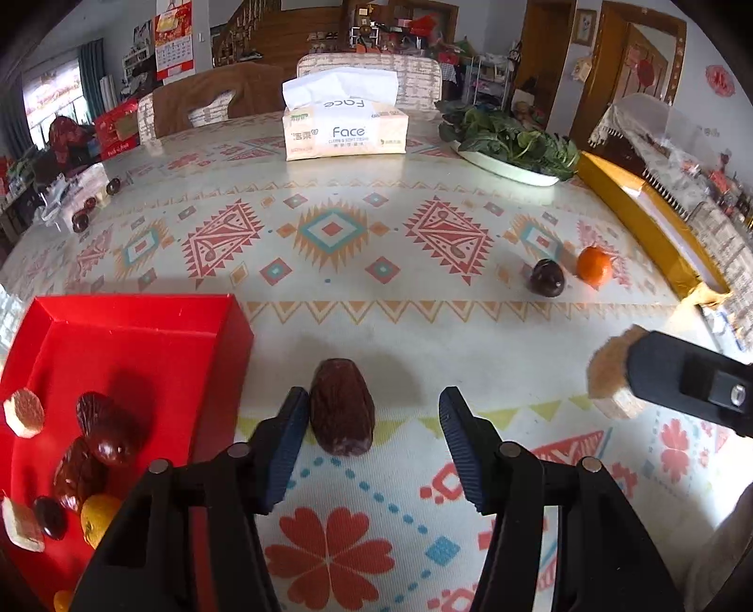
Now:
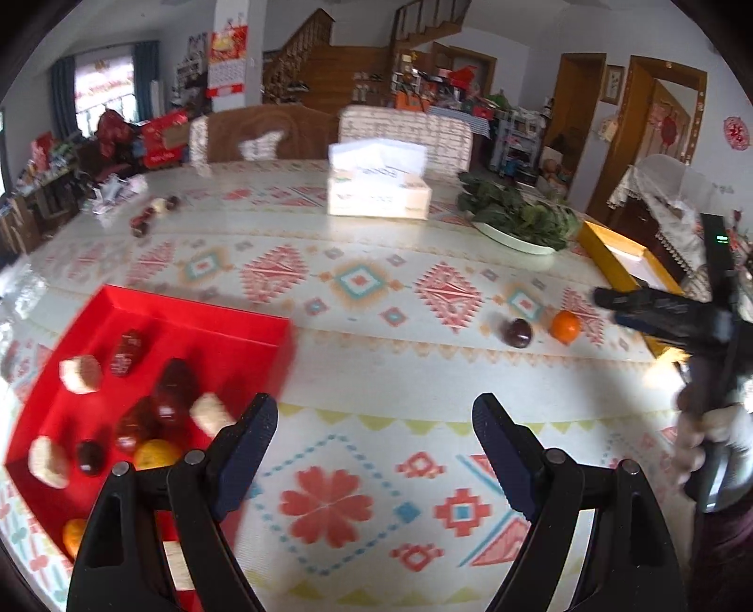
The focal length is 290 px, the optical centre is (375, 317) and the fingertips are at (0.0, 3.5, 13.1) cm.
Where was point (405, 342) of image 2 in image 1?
[403, 303]
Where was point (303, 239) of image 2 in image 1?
[257, 192]
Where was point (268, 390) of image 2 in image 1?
[222, 399]
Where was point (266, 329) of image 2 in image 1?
[208, 314]
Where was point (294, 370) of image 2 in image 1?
[254, 364]
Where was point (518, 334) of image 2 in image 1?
[549, 278]
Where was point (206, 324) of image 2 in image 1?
[140, 321]
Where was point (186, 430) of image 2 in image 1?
[131, 472]
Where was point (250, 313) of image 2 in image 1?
[188, 295]
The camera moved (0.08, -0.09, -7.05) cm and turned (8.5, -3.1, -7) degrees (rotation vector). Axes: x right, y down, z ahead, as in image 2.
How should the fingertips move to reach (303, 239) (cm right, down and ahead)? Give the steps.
Match in image 1: (257, 192)
Lens distortion: too large to triangulate
Estimated depth ≈ 33.7 cm
Right of the camera ≈ -8.8 cm
Down from the camera ≈ -9.5 cm
Offset = (right, down, depth) - fingertips = (-8.8, -9.5, 33.7) - (0.0, 3.5, 13.1) = (-8.8, -13.0, 20.6) cm
If I closed now, would that point be between the fingertips? no
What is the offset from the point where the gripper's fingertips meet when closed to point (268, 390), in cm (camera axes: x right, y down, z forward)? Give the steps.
Match in image 1: (222, 399)
Lens distortion: too large to triangulate
Estimated depth ≈ 16.7 cm
Right of the camera ≈ -6.6 cm
Down from the camera ≈ 4.5 cm
Offset = (right, down, depth) - fingertips = (-6.6, 4.5, 16.7) - (0.0, 3.5, 13.1) = (-6.6, 1.0, 3.6) cm
If I closed now, would that point be between the fingertips? no
